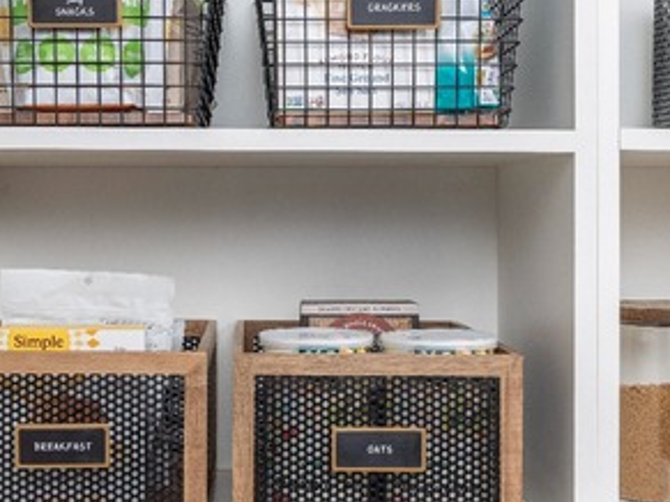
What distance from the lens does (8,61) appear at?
46.1 inches

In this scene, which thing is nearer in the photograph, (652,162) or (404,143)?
(404,143)

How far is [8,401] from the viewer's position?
3.64 ft

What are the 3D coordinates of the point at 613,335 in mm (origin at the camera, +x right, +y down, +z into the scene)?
(277, 85, 1143)

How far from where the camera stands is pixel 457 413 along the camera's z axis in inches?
44.5

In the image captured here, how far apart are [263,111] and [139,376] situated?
1.67ft

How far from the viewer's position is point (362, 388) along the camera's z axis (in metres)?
1.13

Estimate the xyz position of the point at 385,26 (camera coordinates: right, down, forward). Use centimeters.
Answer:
(5, -23, 117)

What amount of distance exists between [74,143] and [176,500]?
1.22ft

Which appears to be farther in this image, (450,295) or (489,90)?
(450,295)

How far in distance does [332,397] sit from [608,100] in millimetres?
404

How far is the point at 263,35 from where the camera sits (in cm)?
121

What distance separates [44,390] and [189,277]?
42cm

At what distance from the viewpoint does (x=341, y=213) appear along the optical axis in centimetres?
152

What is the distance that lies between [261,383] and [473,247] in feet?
1.65

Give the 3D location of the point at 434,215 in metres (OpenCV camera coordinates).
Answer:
(0.13, -0.05, 1.53)

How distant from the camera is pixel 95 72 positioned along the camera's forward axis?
116 cm

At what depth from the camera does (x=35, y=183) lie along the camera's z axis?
4.91 feet

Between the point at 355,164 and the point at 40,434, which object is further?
the point at 355,164

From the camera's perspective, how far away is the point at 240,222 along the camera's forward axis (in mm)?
1515

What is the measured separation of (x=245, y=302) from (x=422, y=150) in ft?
1.53
